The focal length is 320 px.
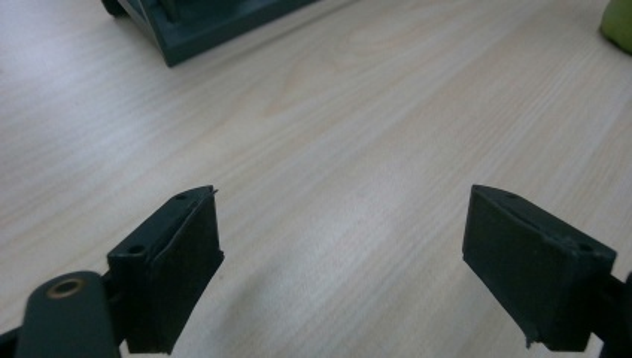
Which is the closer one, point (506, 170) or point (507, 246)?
point (507, 246)

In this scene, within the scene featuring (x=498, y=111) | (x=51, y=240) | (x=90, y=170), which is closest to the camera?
(x=51, y=240)

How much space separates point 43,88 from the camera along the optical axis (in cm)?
19.1

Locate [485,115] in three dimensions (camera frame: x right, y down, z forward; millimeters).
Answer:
(93, -35, 178)

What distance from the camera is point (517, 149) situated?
16.3 cm

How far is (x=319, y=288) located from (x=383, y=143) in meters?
0.081

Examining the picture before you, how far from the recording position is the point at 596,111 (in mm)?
179

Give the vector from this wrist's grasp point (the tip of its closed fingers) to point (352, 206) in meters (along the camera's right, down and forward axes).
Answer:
(0.006, 0.005, 0.030)

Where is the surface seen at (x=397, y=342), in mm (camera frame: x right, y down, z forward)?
(28, 56, 111)

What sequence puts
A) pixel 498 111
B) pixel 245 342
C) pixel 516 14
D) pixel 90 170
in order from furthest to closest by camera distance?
pixel 516 14, pixel 498 111, pixel 90 170, pixel 245 342

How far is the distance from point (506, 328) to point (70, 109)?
23.3 centimetres

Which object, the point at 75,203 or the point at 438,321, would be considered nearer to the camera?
the point at 438,321

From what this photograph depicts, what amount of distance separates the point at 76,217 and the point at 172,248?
0.346 ft

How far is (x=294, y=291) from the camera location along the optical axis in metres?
0.121

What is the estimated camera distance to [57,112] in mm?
178

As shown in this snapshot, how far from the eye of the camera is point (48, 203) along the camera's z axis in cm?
14.3

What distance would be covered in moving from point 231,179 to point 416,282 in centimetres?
9.1

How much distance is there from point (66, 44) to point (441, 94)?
0.251 meters

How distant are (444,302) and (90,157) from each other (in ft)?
0.570

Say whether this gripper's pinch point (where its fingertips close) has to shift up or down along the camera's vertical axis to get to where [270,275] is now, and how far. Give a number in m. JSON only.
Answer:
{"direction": "down", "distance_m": 0.029}

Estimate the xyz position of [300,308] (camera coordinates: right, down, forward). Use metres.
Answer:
(-0.006, 0.047, 0.118)

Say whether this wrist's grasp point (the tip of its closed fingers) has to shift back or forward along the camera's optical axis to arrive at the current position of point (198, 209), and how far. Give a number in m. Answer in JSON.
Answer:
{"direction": "back", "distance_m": 0.037}

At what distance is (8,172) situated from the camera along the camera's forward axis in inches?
6.02

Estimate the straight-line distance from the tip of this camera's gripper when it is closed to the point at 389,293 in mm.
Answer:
40

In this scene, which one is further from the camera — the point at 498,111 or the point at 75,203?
the point at 498,111

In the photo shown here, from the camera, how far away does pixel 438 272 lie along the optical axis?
4.94 inches

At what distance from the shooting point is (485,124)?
0.174 metres
